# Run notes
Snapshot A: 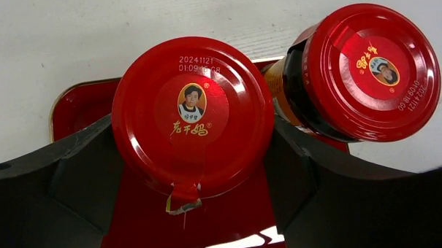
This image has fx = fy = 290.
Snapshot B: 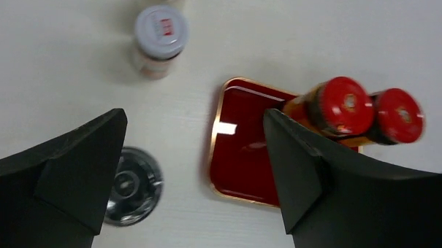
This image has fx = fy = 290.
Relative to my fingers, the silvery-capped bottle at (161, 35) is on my left.
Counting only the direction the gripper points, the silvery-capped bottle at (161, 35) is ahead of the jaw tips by 16.3 cm.
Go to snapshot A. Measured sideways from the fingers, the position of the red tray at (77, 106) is 9.9 cm left.
